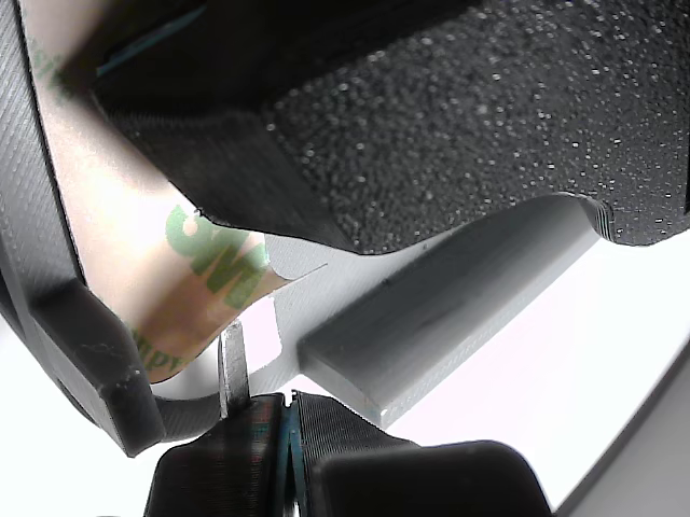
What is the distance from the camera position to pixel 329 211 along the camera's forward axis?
7.6cm

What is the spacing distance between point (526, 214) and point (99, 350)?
11.2cm

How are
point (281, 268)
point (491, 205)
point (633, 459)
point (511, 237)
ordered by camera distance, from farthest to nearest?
point (633, 459), point (511, 237), point (281, 268), point (491, 205)

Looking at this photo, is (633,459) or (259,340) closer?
(259,340)

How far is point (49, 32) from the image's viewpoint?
74mm

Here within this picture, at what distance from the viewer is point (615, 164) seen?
0.267 ft

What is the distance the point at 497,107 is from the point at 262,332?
69 millimetres

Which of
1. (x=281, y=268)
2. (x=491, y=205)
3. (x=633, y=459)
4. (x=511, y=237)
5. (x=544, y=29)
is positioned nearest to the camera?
(x=544, y=29)

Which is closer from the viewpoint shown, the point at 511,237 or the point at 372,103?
the point at 372,103

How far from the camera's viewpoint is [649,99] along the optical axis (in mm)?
73

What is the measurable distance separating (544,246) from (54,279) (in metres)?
0.106

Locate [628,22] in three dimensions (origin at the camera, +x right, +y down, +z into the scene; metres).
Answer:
(0.026, -0.024, 0.062)

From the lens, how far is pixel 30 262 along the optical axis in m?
0.086

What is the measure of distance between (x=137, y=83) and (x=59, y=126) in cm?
1.7

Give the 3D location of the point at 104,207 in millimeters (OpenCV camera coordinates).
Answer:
(-33, -9, 91)

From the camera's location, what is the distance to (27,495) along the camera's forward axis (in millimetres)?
140

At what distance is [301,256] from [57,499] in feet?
0.271

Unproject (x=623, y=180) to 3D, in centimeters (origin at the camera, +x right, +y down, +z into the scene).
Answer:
(3.2, -1.2, 8.5)

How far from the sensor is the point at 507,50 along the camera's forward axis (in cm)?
6.2

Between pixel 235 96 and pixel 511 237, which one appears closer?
pixel 235 96

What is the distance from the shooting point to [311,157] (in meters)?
0.068

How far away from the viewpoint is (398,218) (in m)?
0.079
